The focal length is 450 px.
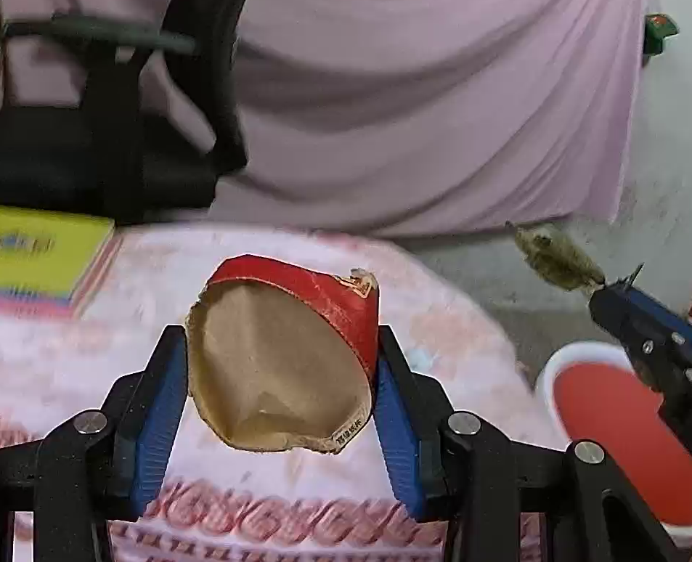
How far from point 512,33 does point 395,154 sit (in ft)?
1.565

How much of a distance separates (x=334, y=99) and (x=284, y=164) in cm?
20.1

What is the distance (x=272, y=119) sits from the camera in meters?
0.997

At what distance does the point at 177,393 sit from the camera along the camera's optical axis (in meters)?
0.097

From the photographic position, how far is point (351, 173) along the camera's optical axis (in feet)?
3.635

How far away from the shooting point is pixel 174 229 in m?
0.371

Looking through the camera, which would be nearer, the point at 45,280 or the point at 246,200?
the point at 45,280

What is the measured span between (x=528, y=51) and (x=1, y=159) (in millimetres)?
1232

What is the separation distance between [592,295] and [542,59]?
1148 millimetres

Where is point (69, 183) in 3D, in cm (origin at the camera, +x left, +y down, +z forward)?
(34.1, -11.5, 46.7)

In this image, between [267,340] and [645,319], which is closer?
[267,340]

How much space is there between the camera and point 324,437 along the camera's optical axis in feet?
0.347

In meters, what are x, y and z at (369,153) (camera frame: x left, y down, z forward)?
(-0.063, -0.319, 1.097)

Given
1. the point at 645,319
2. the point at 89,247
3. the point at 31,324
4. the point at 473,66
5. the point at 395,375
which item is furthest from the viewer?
the point at 473,66

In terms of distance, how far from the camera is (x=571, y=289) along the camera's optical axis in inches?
7.19

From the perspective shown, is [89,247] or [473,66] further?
[473,66]

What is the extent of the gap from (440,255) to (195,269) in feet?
3.637

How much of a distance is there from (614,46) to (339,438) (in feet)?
4.824

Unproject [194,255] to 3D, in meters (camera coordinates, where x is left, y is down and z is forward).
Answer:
(0.121, -0.019, 0.345)

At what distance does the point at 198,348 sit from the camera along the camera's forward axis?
4.13 inches

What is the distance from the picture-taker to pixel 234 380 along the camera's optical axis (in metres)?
0.104

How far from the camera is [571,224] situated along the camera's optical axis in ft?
4.642

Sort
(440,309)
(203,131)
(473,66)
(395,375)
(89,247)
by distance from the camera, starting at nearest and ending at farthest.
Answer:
(395,375)
(89,247)
(440,309)
(203,131)
(473,66)
